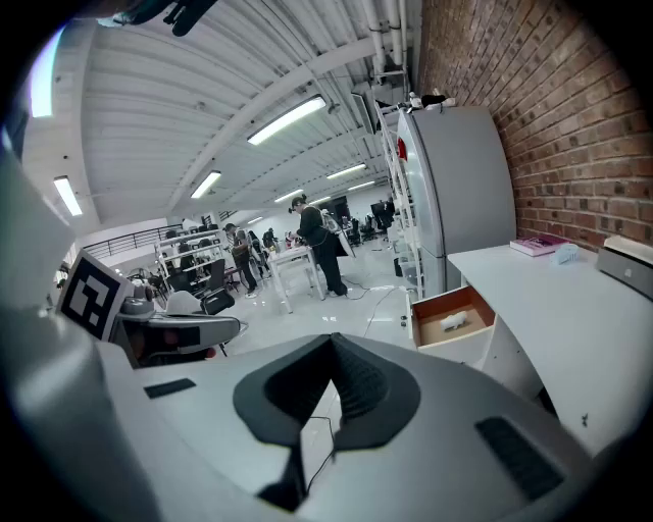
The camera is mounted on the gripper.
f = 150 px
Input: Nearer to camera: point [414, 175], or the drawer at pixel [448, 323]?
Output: The drawer at pixel [448, 323].
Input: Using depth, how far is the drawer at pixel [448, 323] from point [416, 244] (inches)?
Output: About 35.1 in.
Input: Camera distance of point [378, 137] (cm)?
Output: About 308.2 cm.
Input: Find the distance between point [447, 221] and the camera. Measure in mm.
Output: About 701 mm.
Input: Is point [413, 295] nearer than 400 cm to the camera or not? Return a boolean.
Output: True
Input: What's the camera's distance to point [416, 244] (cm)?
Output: About 126.8 cm.
